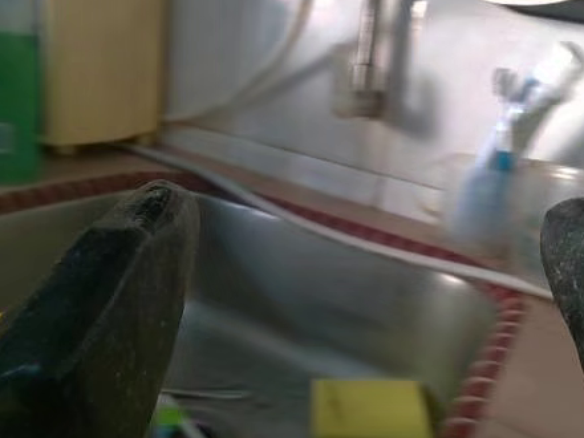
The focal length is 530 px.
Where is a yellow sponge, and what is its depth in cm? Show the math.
Position in the image: (360, 416)
Endpoints: (312, 419), (429, 419)
Span in pixels = 429 - 312 = 117 px
True span ≈ 9.8 cm
Distance from the camera = focal length × true span / span in pixels = 530 × 9.8 / 117 = 44.4 cm
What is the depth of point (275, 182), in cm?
62.3
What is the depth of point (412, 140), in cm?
55.9
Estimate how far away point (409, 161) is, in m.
0.564
